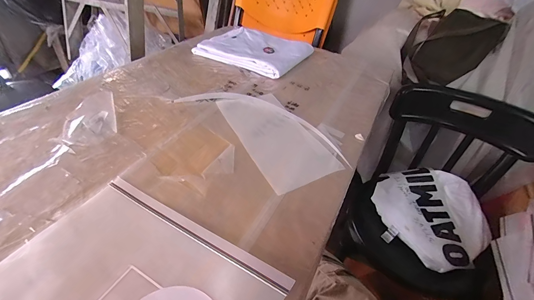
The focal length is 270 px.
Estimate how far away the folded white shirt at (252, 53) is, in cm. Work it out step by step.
Endpoints: (191, 51), (313, 48)
Physical span ≈ 33.1 cm
Span in pixels = sqrt((313 - 191)^2 + (51 - 48)^2) = 122 px
Distance from the camera = focal length * physical span / span in pixels = 270 * 33.1 / 122 = 73.3 cm
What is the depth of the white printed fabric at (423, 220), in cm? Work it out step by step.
Endpoints: (380, 236), (491, 236)
Physical span ≈ 31.9 cm
Span in pixels = 491 - 380 = 111 px
Distance from the camera = focal length * physical span / span in pixels = 270 * 31.9 / 111 = 77.6 cm
